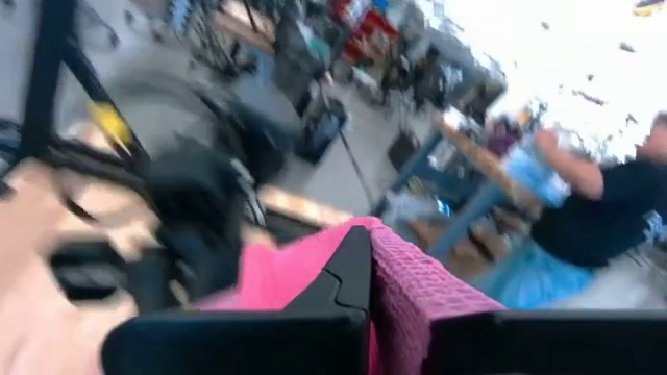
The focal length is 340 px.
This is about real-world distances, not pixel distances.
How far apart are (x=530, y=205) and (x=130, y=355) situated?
1825mm

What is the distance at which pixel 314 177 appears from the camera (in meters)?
2.881

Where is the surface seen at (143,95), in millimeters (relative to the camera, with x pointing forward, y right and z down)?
(2541, -1429, -679)

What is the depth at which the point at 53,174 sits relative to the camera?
0.605m

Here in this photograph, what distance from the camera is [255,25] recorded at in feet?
7.063

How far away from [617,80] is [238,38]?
4102 millimetres

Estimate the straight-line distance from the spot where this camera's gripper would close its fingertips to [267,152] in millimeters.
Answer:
203

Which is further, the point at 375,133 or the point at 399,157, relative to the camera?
the point at 375,133

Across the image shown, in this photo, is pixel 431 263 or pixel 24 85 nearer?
pixel 431 263

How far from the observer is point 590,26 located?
12.512 feet

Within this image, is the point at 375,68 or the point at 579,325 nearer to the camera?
the point at 579,325

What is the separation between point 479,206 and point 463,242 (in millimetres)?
703

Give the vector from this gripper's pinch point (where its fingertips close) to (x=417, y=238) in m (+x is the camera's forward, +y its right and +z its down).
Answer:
(1.840, 0.480, 0.287)

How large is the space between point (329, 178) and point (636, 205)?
2125 mm

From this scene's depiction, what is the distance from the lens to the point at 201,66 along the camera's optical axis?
3.426 metres

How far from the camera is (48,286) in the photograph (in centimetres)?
45.6

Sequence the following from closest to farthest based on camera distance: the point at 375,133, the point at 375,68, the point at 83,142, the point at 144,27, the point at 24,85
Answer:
the point at 24,85 → the point at 83,142 → the point at 144,27 → the point at 375,133 → the point at 375,68

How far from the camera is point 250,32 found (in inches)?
79.38

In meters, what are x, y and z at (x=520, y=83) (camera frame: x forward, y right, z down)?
(4.435, 2.488, -1.338)

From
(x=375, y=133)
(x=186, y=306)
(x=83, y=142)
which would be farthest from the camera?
(x=375, y=133)

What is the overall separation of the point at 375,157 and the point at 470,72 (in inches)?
86.47

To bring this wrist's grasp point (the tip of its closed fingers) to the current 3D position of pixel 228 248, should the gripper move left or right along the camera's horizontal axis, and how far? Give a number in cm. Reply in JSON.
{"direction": "left", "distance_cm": 8.5}

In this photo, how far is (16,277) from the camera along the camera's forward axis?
446 mm

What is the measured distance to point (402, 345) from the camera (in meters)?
0.067

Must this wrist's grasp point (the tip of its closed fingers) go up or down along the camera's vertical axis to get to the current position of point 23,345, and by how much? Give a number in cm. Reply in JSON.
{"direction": "down", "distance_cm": 17.0}

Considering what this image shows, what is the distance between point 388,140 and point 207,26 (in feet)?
11.340

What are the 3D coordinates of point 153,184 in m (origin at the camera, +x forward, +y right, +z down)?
(0.216, -0.115, 0.000)
